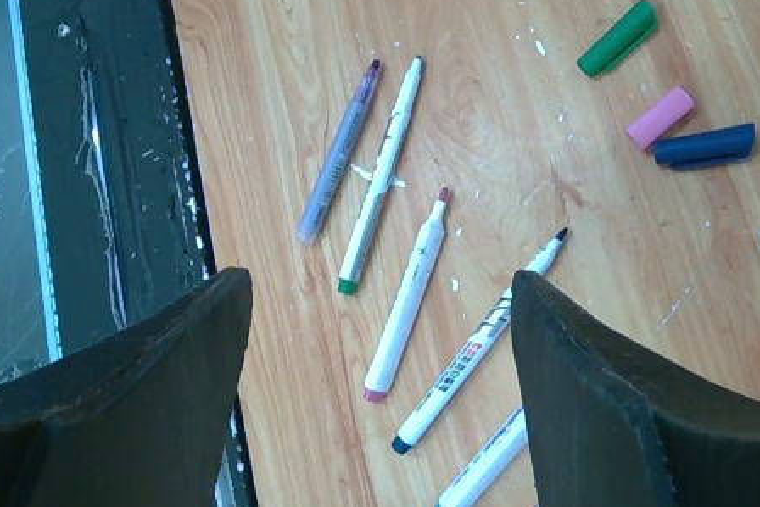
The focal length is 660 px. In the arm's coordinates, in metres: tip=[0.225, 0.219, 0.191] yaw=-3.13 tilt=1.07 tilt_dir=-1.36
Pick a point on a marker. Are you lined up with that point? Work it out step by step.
Marker: pixel (433, 231)
Going straight down, the gripper lands at: (522, 300)
Offset right in the image ≈ -0.042 m
Offset up in the image ≈ 0.034 m
Image right, in the arm's axes = (cos(yaw), sin(yaw)) = (cos(-3.13), sin(-3.13)) = (-1.000, -0.012)
Image up, in the arm's axes = (-sin(yaw), cos(yaw)) = (0.012, -1.000)
Move = offset right × image right + offset up × image up = -0.042 × (-1.000, -0.012) + 0.034 × (0.012, -1.000) = (0.042, -0.033) m
Target = tip + move = (0.225, 0.219) + (0.042, -0.033) = (0.267, 0.186) m
Distance to move = √(0.042² + (-0.033)²) = 0.053 m
Lined up (within 0.02 m)? 0.053 ≥ 0.02, so no
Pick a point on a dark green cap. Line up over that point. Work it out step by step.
Dark green cap: pixel (637, 26)
Going straight down, the gripper lands at: (522, 300)
Offset right in the image ≈ 0.059 m
Offset up in the image ≈ 0.124 m
Image right, in the arm's axes = (cos(yaw), sin(yaw)) = (cos(-3.13), sin(-3.13)) = (-1.000, -0.012)
Image up, in the arm's axes = (-sin(yaw), cos(yaw)) = (0.012, -1.000)
Move = offset right × image right + offset up × image up = 0.059 × (-1.000, -0.012) + 0.124 × (0.012, -1.000) = (-0.058, -0.125) m
Target = tip + move = (0.225, 0.219) + (-0.058, -0.125) = (0.167, 0.094) m
Distance to move = √((-0.058)² + (-0.125)²) = 0.138 m
Lined up already (within 0.02 m)? 0.138 ≥ 0.02, so no
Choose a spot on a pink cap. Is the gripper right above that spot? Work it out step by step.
Pink cap: pixel (667, 112)
Going straight down, the gripper lands at: (522, 300)
Offset right in the image ≈ 0.070 m
Offset up in the image ≈ 0.081 m
Image right, in the arm's axes = (cos(yaw), sin(yaw)) = (cos(-3.13), sin(-3.13)) = (-1.000, -0.012)
Image up, in the arm's axes = (-sin(yaw), cos(yaw)) = (0.012, -1.000)
Move = offset right × image right + offset up × image up = 0.070 × (-1.000, -0.012) + 0.081 × (0.012, -1.000) = (-0.069, -0.082) m
Target = tip + move = (0.225, 0.219) + (-0.069, -0.082) = (0.156, 0.137) m
Distance to move = √((-0.069)² + (-0.082)²) = 0.107 m
Lined up (within 0.02 m)? 0.107 ≥ 0.02, so no
